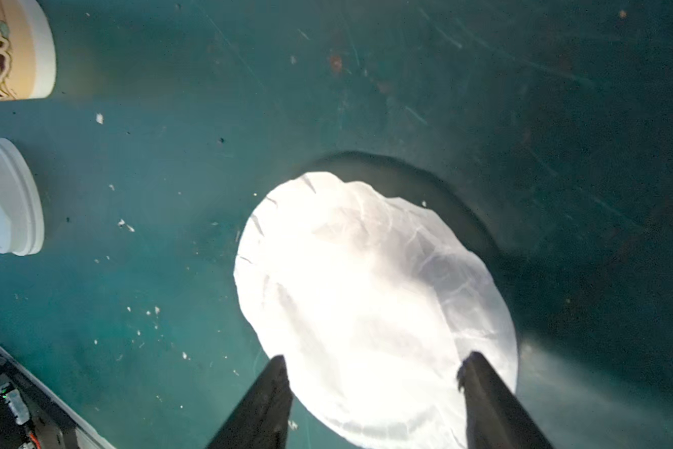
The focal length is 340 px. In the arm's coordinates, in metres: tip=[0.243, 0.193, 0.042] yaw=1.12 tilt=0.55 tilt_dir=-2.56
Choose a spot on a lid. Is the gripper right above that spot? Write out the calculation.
Lid: at (2, 197)
Spot straight below the gripper: (408, 331)
Offset right in the picture ≈ -0.311 m
Offset up in the picture ≈ 0.016 m
Picture right, in the arm's axes = (cos(yaw), sin(yaw)) = (cos(1.12), sin(1.12)) = (0.436, 0.900)
Picture up, in the arm's axes = (-sin(yaw), cos(yaw)) = (-0.900, 0.436)
Move = offset right · picture right + offset up · picture up = -0.311 · (0.436, 0.900) + 0.016 · (-0.900, 0.436) = (-0.150, -0.273) m
Goal = tip + move = (0.243, 0.193) + (-0.150, -0.273) = (0.093, -0.080) m
Length of the move = √((-0.150)² + (-0.273)²) = 0.311 m
Lined up (within 0.02 m)? 0.311 ≥ 0.02, so no
